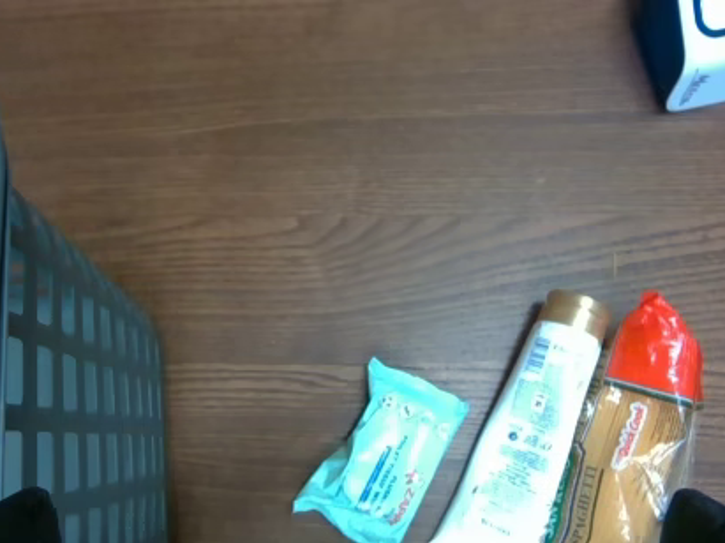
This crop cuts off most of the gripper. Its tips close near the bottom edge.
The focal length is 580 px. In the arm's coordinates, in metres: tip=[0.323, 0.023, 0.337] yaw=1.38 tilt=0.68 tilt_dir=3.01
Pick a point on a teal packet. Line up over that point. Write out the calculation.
Teal packet: at (366, 487)
Going straight down, the gripper lands at: (368, 467)
Error right in the picture ≈ -0.001 m
Error up in the picture ≈ -0.014 m
Picture right, in the arm's axes = (cos(yaw), sin(yaw)) = (cos(1.38), sin(1.38)) = (0.190, 0.982)
Picture up, in the arm's axes = (-sin(yaw), cos(yaw)) = (-0.982, 0.190)
Move = error right * picture right + error up * picture up = -0.001 * (0.190, 0.982) + (-0.014) * (-0.982, 0.190) = (0.014, -0.004) m
Target = tip + move = (0.323, 0.023) + (0.014, -0.004) = (0.337, 0.019) m
Distance to move = sqrt(0.014^2 + (-0.004)^2) = 0.015 m
Lined up already (within 0.02 m)? 0.015 < 0.02, so yes
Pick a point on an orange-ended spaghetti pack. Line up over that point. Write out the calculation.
Orange-ended spaghetti pack: at (632, 450)
Going straight down, the gripper lands at: (368, 467)
Error right in the picture ≈ 0.175 m
Error up in the picture ≈ 0.012 m
Picture right, in the arm's axes = (cos(yaw), sin(yaw)) = (cos(1.38), sin(1.38)) = (0.190, 0.982)
Picture up, in the arm's axes = (-sin(yaw), cos(yaw)) = (-0.982, 0.190)
Move = error right * picture right + error up * picture up = 0.175 * (0.190, 0.982) + 0.012 * (-0.982, 0.190) = (0.021, 0.174) m
Target = tip + move = (0.323, 0.023) + (0.021, 0.174) = (0.344, 0.197) m
Distance to move = sqrt(0.021^2 + 0.174^2) = 0.175 m
Lined up already (within 0.02 m)? 0.175 >= 0.02, so no
